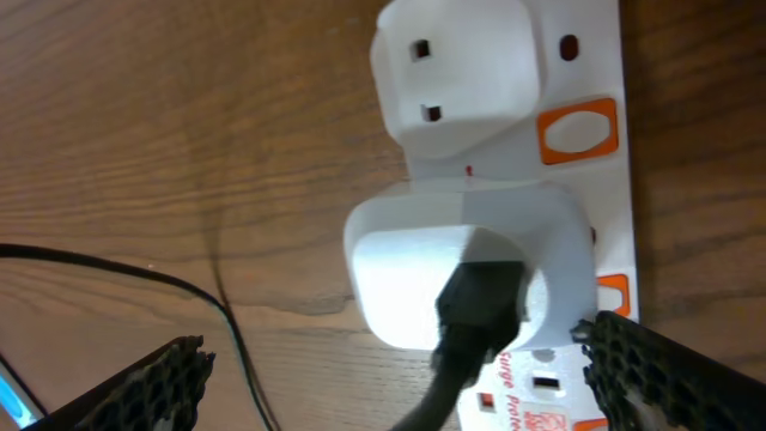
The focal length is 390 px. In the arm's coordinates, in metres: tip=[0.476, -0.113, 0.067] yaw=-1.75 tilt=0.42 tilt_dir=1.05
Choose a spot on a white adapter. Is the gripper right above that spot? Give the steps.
White adapter: pixel (409, 278)
Going straight down, the gripper lands at: (404, 318)
Error right in the image ≈ 0.001 m
Error up in the image ≈ 0.013 m
Image right, in the arm's axes = (cos(yaw), sin(yaw)) = (cos(-1.75), sin(-1.75)) = (-0.178, -0.984)
Image up, in the arm's axes = (-sin(yaw), cos(yaw)) = (0.984, -0.178)
Move = error right * image right + error up * image up = 0.001 * (-0.178, -0.984) + 0.013 * (0.984, -0.178) = (0.013, -0.003) m
New position = tip + move = (0.476, -0.113) + (0.013, -0.003) = (0.489, -0.116) m
Length of the move = sqrt(0.013^2 + (-0.003)^2) = 0.013 m
Lined up (within 0.02 m)? 0.013 < 0.02, so yes
